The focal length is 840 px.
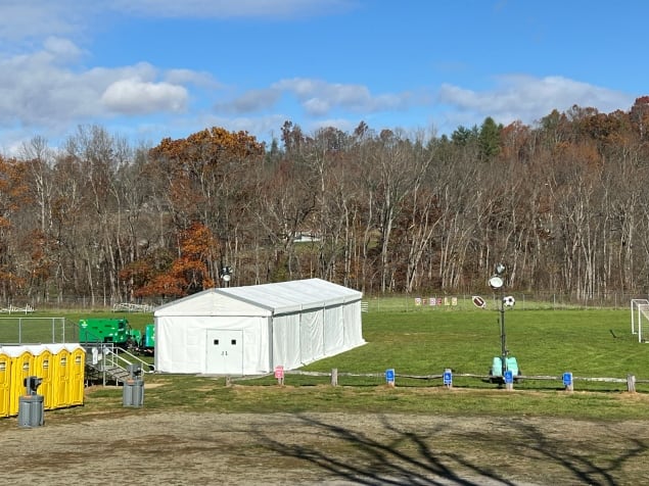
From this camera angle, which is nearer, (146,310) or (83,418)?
(83,418)

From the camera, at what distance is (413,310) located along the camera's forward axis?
2952 inches

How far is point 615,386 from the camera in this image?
30157mm

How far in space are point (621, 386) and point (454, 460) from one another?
1429 cm

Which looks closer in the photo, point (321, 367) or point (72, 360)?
point (72, 360)

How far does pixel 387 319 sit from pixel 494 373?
35776mm

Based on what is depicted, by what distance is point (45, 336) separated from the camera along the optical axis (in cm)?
4400

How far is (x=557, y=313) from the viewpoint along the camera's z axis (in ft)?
228

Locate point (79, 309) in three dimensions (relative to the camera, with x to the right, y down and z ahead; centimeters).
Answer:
(-2314, 632, 7918)

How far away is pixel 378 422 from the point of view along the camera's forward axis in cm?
2381

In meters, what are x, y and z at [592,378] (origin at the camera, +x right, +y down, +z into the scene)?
(9.48, 4.79, 29.51)

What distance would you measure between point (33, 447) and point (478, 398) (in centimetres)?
1442

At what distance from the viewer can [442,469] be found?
57.4 feet

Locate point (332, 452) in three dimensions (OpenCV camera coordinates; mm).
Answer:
(190, 4865, 19374)

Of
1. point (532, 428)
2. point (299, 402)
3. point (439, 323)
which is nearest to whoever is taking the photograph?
point (532, 428)

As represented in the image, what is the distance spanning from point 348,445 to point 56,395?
11753 mm

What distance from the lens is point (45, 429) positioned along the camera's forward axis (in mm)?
23332

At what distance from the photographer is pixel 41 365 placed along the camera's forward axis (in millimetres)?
27018

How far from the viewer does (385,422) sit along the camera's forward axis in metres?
23.8

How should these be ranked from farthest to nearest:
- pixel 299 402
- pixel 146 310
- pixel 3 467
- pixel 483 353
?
pixel 146 310, pixel 483 353, pixel 299 402, pixel 3 467

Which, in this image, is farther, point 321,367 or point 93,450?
point 321,367

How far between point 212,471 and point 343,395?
40.3 feet

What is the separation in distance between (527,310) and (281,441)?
56.0 metres
